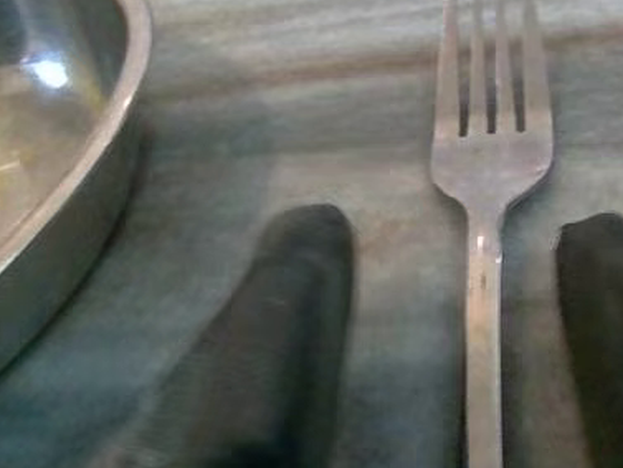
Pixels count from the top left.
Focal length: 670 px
Estimate how far the spot at pixel (397, 152) lies from the fork @ (485, 161) in the physical scene. Give it in centimeters. about 1.9 centimetres
which one is more distant the spot at pixel (260, 336) or the fork @ (485, 161) the fork @ (485, 161)
Check which of the spot at pixel (397, 152) and the spot at pixel (357, 311) is farther from the camera. the spot at pixel (397, 152)
For the spot at pixel (245, 191) and the spot at pixel (460, 229), how much farther from the camera is the first? Give it in centimeters. about 2.4 centimetres
The spot at pixel (399, 166) is how far from the camera? Give it in centimeters. about 12.9 centimetres
